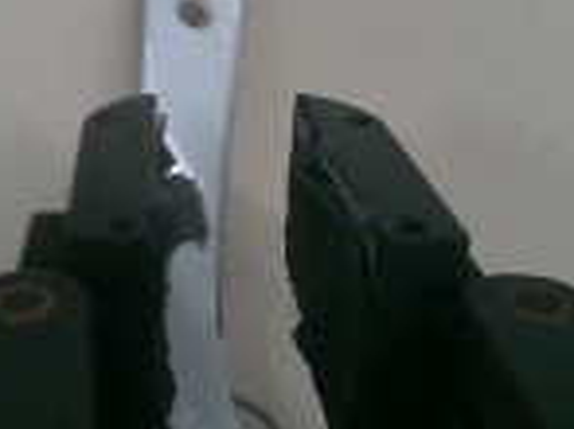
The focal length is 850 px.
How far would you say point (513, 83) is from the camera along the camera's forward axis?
144 millimetres

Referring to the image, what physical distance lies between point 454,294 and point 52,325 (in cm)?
3.6

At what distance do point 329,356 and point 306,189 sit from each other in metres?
0.020

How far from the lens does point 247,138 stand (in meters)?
0.138

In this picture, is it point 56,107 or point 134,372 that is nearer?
point 134,372

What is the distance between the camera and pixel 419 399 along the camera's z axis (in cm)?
8.3

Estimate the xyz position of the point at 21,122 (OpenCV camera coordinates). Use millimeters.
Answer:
(-46, -16, 140)

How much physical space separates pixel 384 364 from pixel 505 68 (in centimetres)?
7.8

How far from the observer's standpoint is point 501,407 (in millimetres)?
68

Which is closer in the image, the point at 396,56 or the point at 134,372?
the point at 134,372

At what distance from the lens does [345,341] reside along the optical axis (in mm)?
86

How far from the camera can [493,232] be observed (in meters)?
0.141

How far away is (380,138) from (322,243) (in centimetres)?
1.4

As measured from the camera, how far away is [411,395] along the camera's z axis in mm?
83

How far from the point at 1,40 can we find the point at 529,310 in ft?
0.338

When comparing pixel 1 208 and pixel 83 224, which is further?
pixel 1 208

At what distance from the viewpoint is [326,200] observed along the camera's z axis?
0.301ft

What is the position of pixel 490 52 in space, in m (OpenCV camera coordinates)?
(0.033, -0.027, 0.144)

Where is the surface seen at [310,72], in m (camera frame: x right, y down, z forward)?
(0.004, -0.024, 0.143)

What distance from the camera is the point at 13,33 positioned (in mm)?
142
